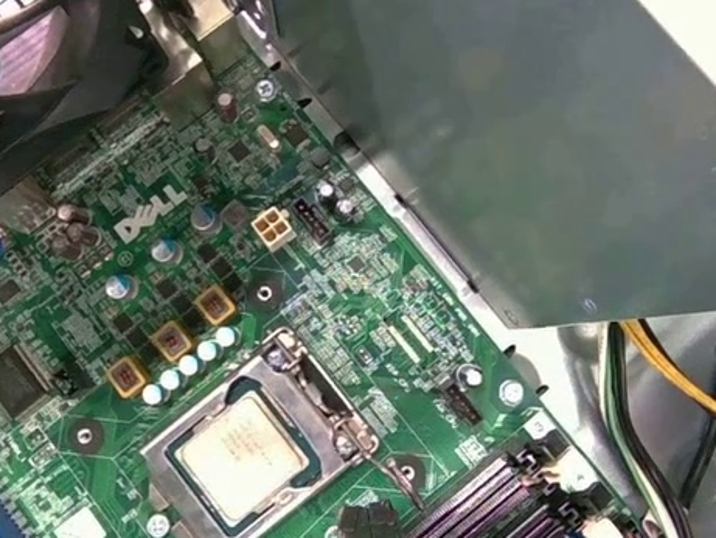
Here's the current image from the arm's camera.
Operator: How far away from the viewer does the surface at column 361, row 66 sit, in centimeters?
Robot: approx. 16.3 cm
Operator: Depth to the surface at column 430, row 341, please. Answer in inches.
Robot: approx. 8.1 in
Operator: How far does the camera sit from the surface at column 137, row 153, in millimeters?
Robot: approx. 209 mm
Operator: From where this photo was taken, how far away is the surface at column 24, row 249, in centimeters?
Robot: approx. 20.3 cm
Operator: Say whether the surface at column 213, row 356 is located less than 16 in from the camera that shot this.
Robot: yes
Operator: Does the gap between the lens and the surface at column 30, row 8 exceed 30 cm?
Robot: no
